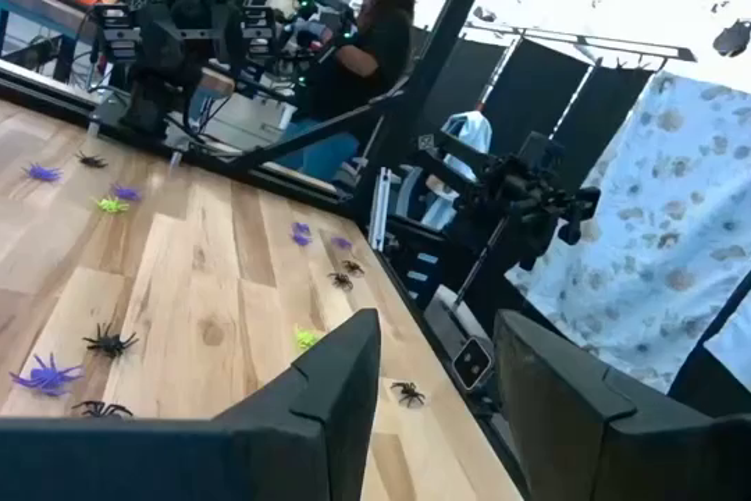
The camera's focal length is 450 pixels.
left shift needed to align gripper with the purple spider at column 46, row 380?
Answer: Yes
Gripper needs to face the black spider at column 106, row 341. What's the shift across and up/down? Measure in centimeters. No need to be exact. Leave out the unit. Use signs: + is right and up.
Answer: (-22, -11)
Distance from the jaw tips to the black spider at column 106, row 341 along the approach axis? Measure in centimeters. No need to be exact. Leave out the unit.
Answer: 18
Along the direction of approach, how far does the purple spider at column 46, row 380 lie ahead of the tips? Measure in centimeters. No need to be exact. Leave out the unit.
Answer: 13
